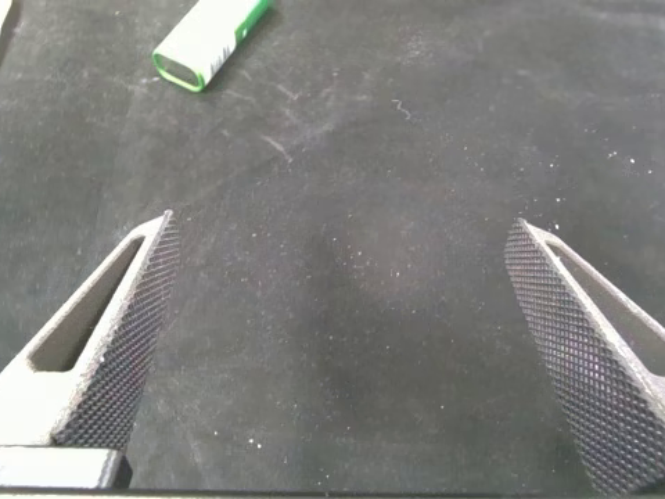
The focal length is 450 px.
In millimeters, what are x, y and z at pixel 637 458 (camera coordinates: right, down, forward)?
(52, 36, 79)

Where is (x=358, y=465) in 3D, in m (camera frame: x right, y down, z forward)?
(0.010, 0.086, 0.179)

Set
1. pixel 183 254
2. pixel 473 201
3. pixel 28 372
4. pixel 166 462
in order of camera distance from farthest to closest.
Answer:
pixel 473 201 → pixel 183 254 → pixel 166 462 → pixel 28 372

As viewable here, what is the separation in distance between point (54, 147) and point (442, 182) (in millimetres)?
201

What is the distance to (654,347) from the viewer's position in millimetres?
90

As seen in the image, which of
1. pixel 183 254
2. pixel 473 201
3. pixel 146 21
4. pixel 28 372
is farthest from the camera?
pixel 146 21

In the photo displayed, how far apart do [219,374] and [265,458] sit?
0.038 m

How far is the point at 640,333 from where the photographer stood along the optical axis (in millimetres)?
92

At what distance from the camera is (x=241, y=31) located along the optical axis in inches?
10.12

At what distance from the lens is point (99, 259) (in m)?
0.203

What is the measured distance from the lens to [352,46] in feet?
0.878

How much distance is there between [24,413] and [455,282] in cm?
17.9

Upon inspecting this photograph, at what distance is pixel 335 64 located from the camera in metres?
0.261

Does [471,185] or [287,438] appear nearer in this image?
[287,438]

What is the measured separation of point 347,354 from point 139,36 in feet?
0.718

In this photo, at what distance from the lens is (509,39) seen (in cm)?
27.9

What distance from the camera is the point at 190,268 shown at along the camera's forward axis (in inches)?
8.07

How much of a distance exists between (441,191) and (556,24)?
0.149 metres

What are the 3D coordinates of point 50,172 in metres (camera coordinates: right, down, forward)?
(-0.142, -0.039, 0.219)

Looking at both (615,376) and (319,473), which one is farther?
(319,473)

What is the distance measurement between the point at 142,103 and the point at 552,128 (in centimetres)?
22.6

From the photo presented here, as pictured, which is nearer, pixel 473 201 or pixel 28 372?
pixel 28 372

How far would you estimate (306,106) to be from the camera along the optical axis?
0.813 feet
